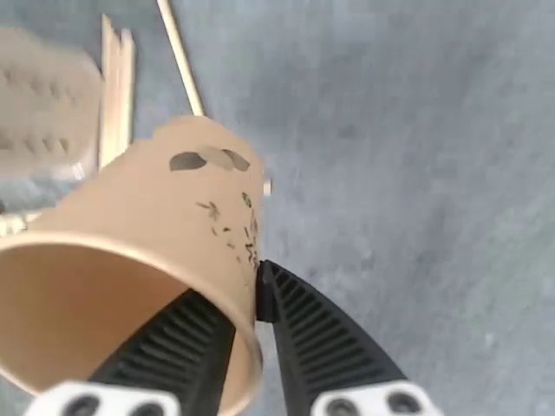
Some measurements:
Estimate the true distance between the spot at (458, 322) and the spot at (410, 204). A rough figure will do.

Roughly 9 cm in a straight line.

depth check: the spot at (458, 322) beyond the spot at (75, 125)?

Yes

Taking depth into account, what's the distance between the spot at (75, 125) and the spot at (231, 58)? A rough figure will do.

Approximately 10 cm.

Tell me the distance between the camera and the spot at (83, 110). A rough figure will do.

About 23 cm.

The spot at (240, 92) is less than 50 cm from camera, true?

Yes

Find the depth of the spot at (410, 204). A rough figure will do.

The spot at (410, 204) sits about 26 cm away.

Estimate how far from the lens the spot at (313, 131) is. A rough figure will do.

That's 25 cm.

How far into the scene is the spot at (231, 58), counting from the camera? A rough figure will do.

The spot at (231, 58) sits about 24 cm away.

